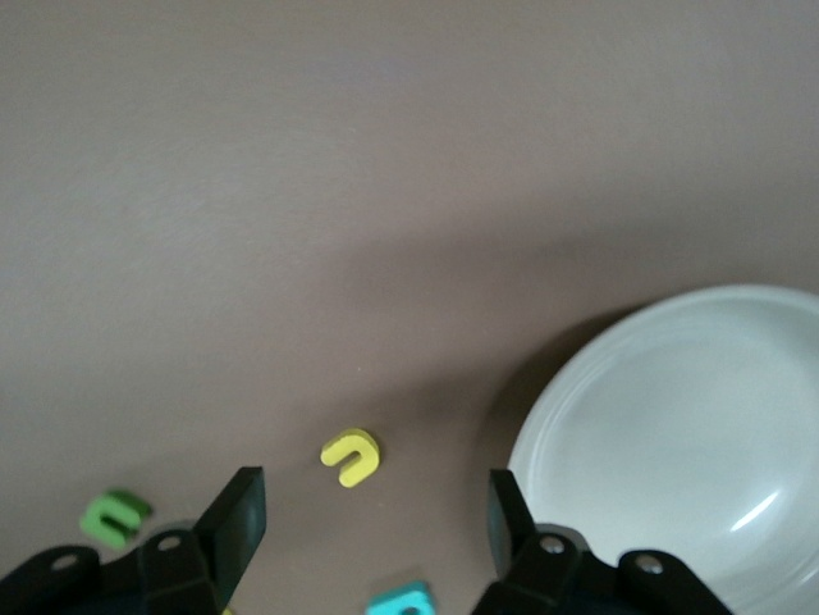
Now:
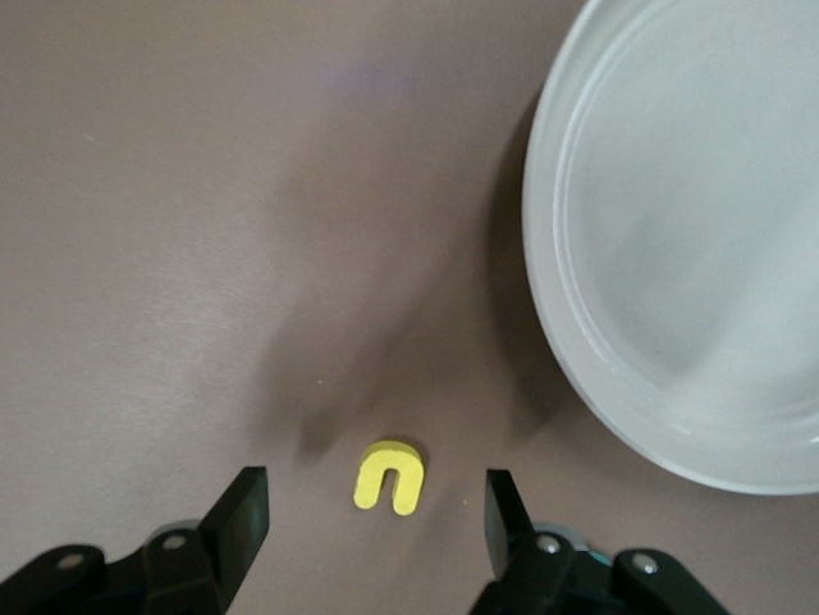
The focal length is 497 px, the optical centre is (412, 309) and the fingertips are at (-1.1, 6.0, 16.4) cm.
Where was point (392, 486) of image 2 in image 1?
[353, 462]
